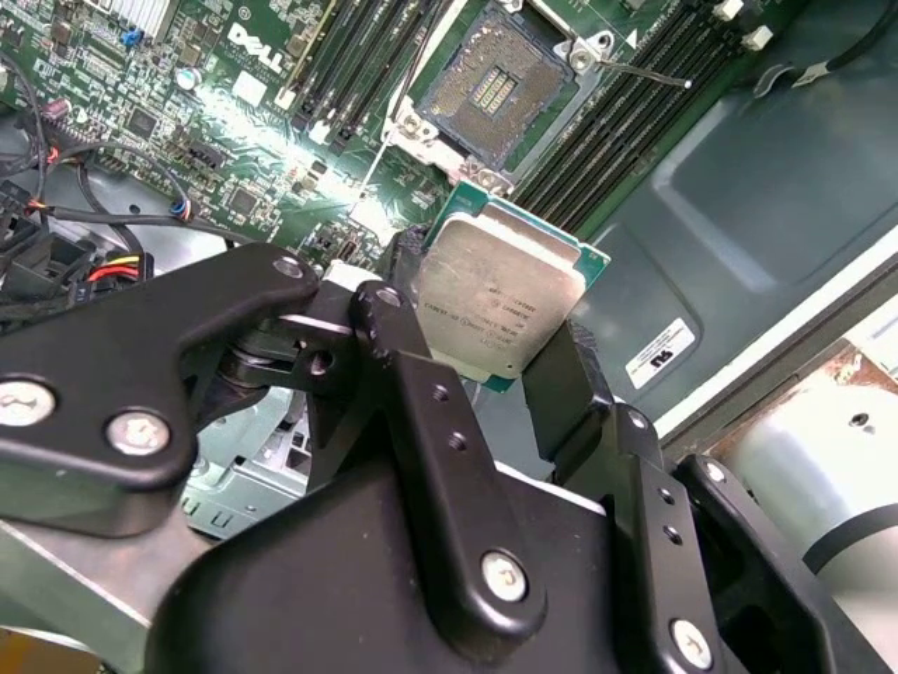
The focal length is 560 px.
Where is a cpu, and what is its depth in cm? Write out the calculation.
Location: (498, 304)
Edges: (423, 253), (557, 328)
Apparent span = sqrt((557 - 423)^2 + (328 - 253)^2) = 154 px
Physical span: about 4.3 cm
Distance = focal length * physical span / apparent span = 560 * 4.3 / 154 = 15.6 cm
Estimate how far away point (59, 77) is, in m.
0.258
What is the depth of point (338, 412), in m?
0.111
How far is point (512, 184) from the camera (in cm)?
29.0
